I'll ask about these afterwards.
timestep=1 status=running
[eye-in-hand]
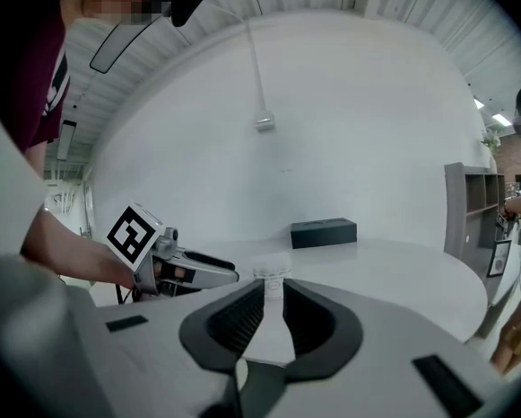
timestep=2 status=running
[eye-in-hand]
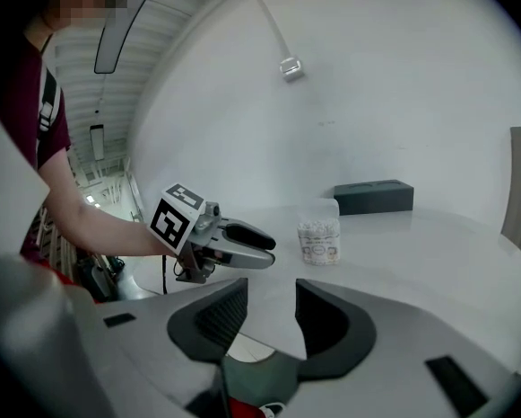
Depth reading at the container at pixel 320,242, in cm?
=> The depth is 20.1 cm.
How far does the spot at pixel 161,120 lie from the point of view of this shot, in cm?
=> Roughly 98.0 cm from the viewpoint.
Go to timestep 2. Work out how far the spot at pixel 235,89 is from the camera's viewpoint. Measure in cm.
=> The depth is 54.7 cm.
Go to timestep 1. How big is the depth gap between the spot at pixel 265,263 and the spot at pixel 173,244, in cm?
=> About 5.0 cm further away.
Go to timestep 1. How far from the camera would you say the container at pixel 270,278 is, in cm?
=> Around 22.3 cm.
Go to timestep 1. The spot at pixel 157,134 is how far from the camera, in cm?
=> Estimated at 81.2 cm.
